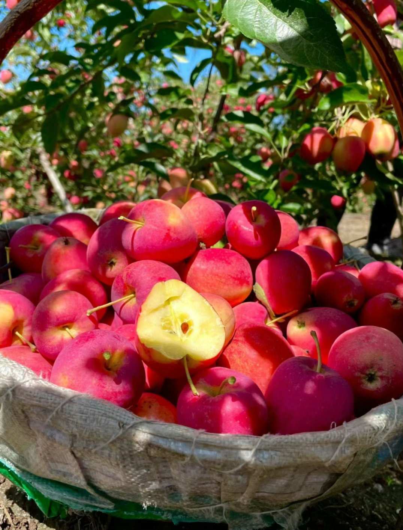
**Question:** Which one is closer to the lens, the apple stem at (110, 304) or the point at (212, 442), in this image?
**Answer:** the point at (212, 442)

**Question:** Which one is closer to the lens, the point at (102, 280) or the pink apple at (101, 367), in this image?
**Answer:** the pink apple at (101, 367)

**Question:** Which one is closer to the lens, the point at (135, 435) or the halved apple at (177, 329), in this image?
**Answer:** the point at (135, 435)

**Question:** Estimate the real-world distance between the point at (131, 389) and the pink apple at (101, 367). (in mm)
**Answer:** roughly 22mm

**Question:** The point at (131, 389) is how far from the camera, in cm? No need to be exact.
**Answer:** roughly 41cm

